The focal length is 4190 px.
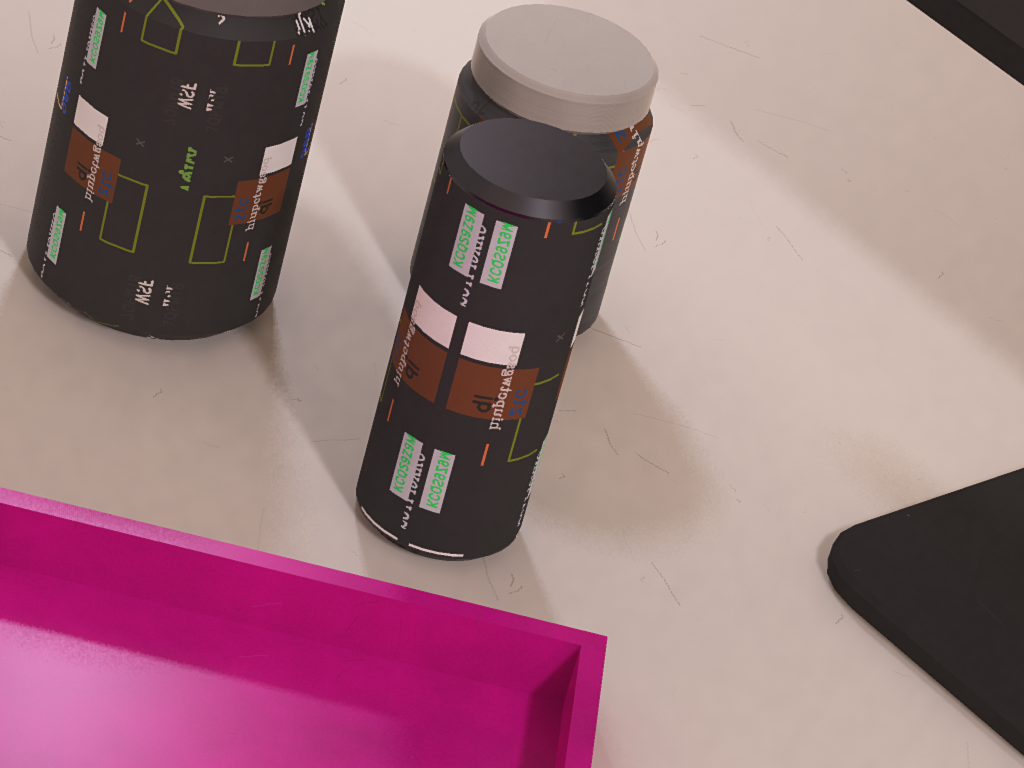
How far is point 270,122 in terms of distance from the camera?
51.89 inches

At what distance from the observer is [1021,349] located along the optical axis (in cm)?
148.1

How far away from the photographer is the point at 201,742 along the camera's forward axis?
1.192 m

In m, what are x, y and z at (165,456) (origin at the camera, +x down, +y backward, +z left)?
(0.023, -1.308, 0.108)

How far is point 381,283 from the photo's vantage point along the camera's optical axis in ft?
4.657

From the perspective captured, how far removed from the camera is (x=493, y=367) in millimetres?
1251

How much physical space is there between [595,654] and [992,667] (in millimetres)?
142

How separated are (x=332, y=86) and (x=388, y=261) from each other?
114 mm

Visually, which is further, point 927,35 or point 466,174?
point 927,35

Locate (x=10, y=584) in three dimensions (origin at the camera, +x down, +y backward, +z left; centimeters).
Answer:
(5.9, -123.1, 14.7)

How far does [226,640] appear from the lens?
1233mm

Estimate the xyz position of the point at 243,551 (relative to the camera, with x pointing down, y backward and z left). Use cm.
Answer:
(4.9, -123.4, 7.9)

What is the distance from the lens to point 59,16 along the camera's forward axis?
1518 millimetres

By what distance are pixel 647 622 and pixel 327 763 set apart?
0.140m

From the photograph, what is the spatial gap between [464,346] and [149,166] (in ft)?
0.441

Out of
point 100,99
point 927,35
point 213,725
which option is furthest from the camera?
point 927,35

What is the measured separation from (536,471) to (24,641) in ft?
0.585

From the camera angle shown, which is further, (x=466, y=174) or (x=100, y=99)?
(x=100, y=99)

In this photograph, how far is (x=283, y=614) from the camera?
1.238 metres

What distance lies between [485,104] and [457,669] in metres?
0.214

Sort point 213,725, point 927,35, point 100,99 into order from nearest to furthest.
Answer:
point 213,725 → point 100,99 → point 927,35

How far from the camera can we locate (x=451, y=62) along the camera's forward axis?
61.28 inches

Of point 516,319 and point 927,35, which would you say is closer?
point 516,319
